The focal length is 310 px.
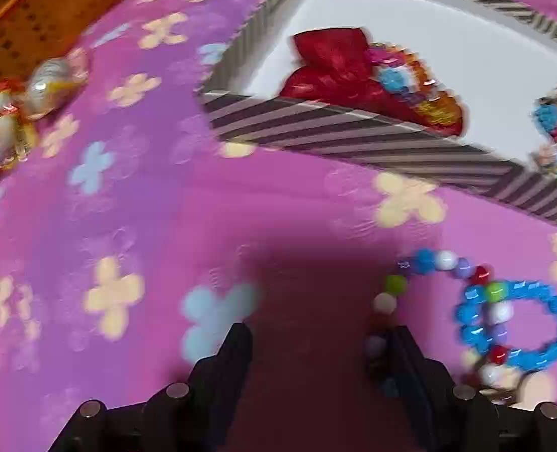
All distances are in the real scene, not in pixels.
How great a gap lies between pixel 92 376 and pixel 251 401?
87mm

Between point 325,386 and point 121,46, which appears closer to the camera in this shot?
point 325,386

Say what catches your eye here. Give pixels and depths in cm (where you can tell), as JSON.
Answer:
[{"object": "red pouch", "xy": [337, 71], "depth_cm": 15.1}, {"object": "multicoloured bead bracelet", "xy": [446, 261]}, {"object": "blue bead bracelet", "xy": [519, 323]}, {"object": "striped open box", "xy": [373, 131], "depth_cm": 12.4}]

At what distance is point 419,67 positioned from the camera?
16.5cm

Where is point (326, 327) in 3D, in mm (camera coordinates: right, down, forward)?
(20, 42, 123)

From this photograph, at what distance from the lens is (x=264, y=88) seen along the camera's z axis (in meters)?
0.179

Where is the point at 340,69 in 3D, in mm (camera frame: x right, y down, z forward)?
(31, -85, 151)

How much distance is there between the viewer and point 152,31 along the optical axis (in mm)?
227

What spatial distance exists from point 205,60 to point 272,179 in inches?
4.95

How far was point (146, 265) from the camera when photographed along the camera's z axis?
5.72 inches

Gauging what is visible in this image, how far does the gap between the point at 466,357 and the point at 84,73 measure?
0.346 meters

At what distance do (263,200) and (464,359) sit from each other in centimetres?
12.0

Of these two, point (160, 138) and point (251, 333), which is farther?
point (160, 138)

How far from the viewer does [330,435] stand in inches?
4.12

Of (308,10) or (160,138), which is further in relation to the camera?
(308,10)

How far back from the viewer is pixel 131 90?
205mm

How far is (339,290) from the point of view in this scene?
129mm

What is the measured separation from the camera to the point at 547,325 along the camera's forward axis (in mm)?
106
